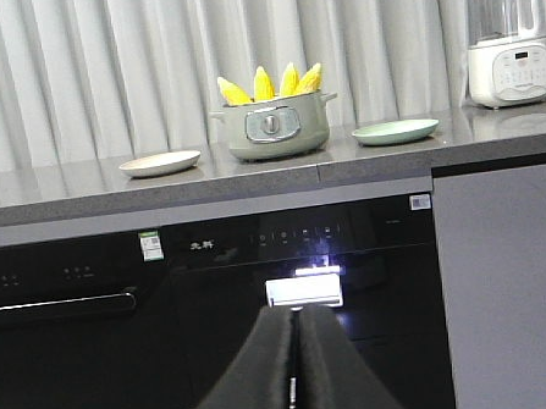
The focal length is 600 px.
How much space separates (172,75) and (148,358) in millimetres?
968

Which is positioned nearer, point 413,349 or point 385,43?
point 413,349

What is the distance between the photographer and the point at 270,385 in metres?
0.09

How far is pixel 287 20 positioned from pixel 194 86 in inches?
14.72

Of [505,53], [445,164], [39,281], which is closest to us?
[445,164]

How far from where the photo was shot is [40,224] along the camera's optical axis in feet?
4.57

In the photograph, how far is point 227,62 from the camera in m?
1.98

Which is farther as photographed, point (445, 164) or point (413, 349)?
point (413, 349)

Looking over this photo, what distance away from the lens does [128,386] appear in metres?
1.46

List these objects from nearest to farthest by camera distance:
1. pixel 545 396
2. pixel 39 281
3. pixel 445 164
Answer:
pixel 445 164 → pixel 545 396 → pixel 39 281

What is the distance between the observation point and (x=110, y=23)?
6.546 ft

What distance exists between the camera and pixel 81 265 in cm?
140.6

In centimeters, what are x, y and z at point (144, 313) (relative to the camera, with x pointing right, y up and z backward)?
(-29.1, -24.9, -140.7)

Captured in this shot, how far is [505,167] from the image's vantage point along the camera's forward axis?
1.20 metres

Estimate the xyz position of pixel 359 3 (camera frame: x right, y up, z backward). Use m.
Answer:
(0.268, 0.621, -1.861)

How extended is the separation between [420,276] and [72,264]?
30.69 inches

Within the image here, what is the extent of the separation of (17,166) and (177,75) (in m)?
0.65

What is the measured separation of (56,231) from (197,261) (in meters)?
0.33

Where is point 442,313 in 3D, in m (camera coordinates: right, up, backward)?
(0.368, -0.236, -1.309)

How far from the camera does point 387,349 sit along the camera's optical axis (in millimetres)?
1351

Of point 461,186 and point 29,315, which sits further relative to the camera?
point 29,315

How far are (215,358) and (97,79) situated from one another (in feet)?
3.54

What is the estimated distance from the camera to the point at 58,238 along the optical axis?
4.578 feet
